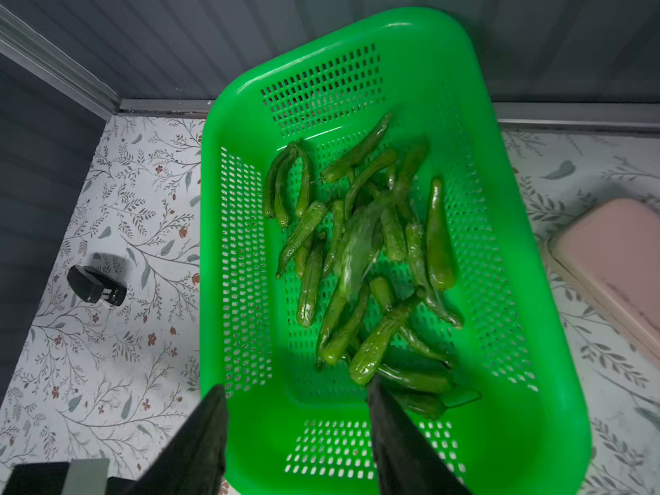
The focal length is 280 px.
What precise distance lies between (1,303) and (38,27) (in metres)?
0.428

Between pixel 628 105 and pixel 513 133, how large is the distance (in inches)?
3.72

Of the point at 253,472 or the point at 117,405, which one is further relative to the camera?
the point at 117,405

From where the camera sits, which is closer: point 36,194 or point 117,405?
point 117,405

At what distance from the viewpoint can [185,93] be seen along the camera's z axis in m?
0.457

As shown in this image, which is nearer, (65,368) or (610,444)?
(610,444)

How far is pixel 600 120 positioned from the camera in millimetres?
291

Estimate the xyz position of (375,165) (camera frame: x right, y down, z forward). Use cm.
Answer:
(4.8, -8.4, 30.8)

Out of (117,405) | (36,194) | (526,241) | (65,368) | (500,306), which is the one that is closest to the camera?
(526,241)

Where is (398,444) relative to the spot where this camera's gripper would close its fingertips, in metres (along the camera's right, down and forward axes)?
(0.027, -0.002, -0.022)

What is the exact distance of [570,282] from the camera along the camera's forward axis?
0.265m

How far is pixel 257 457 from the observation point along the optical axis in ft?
0.733

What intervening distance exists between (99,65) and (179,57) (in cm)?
19.2

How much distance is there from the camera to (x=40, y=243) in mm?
453

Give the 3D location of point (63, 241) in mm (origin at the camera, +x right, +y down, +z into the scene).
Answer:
(-500, -11, 469)

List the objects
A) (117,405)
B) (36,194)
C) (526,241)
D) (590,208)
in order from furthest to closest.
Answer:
1. (36,194)
2. (117,405)
3. (590,208)
4. (526,241)

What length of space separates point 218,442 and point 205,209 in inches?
9.08

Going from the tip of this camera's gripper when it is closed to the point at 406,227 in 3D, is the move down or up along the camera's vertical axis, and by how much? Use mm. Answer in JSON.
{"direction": "up", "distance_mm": 68}

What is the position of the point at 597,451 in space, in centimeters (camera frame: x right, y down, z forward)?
(20.7, 14.9, 24.4)

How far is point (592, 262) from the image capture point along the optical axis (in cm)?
24.4

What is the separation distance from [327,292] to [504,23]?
289 mm

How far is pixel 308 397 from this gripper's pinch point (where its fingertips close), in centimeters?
22.9

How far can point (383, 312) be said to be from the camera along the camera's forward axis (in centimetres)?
28.3

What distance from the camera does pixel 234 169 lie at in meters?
0.311

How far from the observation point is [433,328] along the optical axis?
0.919 feet

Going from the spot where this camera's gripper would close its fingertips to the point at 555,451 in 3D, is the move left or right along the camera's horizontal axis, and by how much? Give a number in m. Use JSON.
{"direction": "right", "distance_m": 0.138}

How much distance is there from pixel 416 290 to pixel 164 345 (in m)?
0.335
